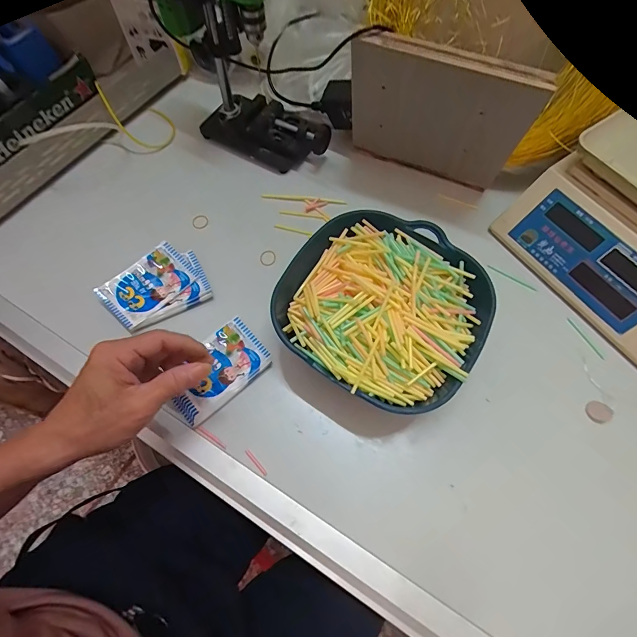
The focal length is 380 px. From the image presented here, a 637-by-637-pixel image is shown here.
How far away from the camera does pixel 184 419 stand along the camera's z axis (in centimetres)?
40.3

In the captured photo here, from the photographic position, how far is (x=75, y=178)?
0.535 meters

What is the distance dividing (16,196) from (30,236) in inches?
2.04

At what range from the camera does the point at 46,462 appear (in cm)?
28.5

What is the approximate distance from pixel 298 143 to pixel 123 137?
0.833ft

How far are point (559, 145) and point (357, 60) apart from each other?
10.91 inches

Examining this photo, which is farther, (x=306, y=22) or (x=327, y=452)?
(x=306, y=22)

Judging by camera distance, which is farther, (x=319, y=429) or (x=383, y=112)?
(x=383, y=112)

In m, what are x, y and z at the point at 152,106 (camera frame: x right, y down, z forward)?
(-0.255, -0.326, 0.577)

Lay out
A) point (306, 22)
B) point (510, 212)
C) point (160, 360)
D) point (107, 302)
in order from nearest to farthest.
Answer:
point (160, 360), point (107, 302), point (510, 212), point (306, 22)

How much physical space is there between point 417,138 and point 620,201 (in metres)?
0.250

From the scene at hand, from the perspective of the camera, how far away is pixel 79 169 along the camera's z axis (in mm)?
535

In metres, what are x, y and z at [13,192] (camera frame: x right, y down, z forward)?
(-0.386, -0.159, 0.474)

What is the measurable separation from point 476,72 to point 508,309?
0.259 meters

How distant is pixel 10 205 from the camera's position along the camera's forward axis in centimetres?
48.2

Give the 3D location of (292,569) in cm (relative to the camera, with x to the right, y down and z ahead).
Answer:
(-3.3, 31.2, 46.7)

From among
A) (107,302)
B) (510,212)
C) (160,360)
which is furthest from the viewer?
(510,212)

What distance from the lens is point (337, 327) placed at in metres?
0.377

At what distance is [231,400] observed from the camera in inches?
16.22

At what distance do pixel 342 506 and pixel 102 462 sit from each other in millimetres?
875

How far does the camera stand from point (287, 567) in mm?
468

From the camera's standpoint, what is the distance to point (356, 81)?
440 millimetres

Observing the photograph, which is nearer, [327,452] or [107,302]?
[327,452]
